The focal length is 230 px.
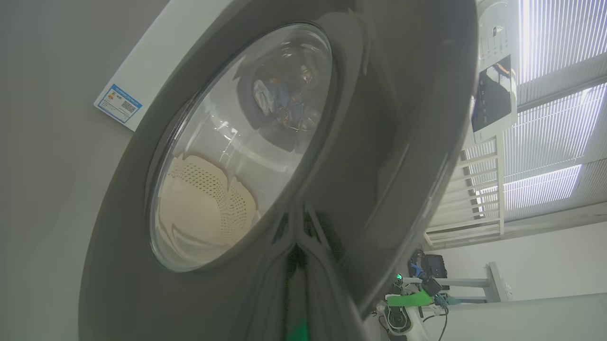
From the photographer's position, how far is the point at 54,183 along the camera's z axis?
47.2 cm

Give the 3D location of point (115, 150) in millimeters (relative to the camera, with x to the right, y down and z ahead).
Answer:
(-465, -78, 549)

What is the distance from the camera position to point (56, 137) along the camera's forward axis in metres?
0.497

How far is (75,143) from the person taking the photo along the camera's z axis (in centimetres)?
51.8

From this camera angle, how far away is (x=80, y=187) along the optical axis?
50.9 cm

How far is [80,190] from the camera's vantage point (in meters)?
0.505

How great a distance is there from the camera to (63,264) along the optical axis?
433mm

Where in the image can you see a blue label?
(119, 103)

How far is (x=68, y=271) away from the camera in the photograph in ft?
1.422

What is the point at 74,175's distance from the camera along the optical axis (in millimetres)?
505
